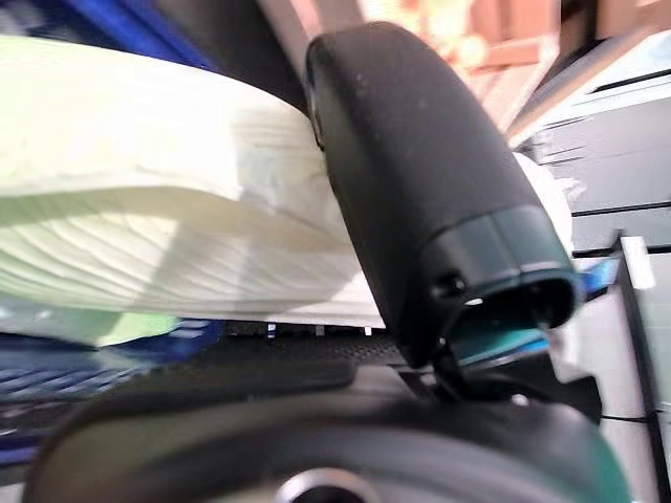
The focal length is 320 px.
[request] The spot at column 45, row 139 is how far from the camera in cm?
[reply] I'd estimate 8.6cm.
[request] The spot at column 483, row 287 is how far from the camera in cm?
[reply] I'd estimate 5.4cm.
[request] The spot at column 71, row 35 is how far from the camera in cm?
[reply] I'd estimate 24.1cm.
